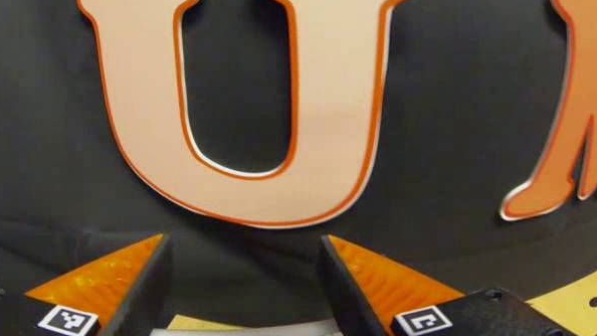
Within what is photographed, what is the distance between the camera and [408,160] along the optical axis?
12.63 inches

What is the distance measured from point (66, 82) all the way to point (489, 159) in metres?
0.517

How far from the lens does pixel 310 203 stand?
0.346 meters

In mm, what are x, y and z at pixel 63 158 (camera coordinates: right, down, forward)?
(-308, 3, 347)

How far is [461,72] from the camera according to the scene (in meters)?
0.271

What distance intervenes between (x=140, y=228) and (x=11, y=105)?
26.6 centimetres

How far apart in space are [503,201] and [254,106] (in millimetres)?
324

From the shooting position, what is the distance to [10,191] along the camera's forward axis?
1.100 ft

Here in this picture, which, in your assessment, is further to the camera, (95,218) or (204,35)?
(95,218)

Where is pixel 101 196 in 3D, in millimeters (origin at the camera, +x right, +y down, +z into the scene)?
(-263, 58, 380)

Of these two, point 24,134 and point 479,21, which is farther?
point 24,134

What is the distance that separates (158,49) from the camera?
291 mm

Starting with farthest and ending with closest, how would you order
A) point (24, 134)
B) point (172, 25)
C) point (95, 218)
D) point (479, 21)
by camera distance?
point (95, 218) > point (24, 134) > point (172, 25) > point (479, 21)

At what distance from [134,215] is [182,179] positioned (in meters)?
0.111

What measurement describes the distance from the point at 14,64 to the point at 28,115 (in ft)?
0.269

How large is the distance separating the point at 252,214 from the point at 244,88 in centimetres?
16.1

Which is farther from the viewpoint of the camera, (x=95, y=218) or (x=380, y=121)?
(x=95, y=218)

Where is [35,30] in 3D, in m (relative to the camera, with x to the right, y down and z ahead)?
(-0.339, -0.184, 0.275)

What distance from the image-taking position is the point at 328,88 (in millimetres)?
282

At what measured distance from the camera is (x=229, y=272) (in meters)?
0.449

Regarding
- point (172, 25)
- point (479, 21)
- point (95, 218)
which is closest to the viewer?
point (479, 21)

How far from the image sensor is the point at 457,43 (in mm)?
258

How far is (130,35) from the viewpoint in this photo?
0.284m
